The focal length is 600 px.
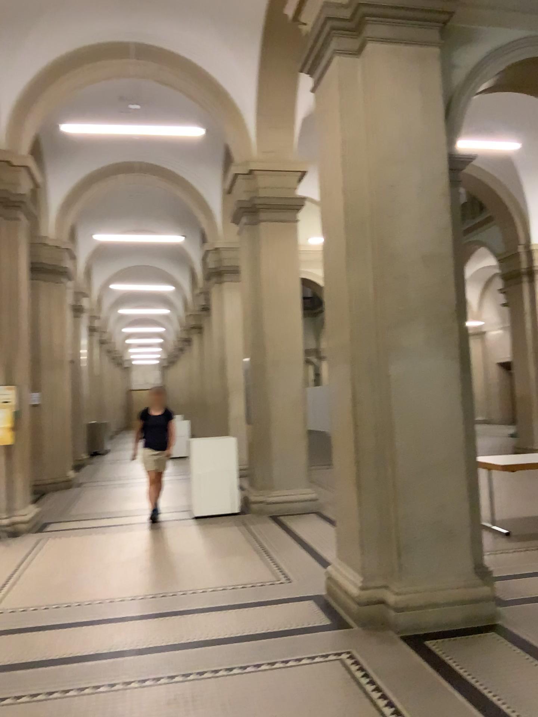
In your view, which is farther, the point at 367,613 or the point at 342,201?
the point at 342,201

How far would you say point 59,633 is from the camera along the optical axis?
3.95 m

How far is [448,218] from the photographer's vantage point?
4.23 metres

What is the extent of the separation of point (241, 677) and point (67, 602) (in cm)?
191

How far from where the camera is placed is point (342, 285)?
428 centimetres

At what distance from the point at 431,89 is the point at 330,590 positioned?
3.66 meters

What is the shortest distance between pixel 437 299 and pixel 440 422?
84cm

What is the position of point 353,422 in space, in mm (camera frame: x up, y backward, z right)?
(-462, -4156, 576)

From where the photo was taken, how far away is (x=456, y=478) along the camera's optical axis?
13.2 feet

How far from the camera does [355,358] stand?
4.15 m

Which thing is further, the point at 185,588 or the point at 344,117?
the point at 185,588

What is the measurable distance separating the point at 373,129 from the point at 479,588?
3.18m

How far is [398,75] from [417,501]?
2921 mm

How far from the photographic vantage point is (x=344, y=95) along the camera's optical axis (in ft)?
14.0

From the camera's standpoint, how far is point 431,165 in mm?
4223

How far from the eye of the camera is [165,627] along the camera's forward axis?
397cm

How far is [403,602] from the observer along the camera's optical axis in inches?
150

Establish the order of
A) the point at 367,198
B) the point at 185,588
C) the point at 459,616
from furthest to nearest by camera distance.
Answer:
the point at 185,588
the point at 367,198
the point at 459,616

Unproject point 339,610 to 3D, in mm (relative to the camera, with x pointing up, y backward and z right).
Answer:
(-1730, -4074, 469)

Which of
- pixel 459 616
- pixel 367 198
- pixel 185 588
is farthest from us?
pixel 185 588

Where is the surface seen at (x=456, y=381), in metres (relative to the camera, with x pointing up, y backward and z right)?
(-0.17, -4.07, 1.27)

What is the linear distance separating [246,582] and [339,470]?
1262mm
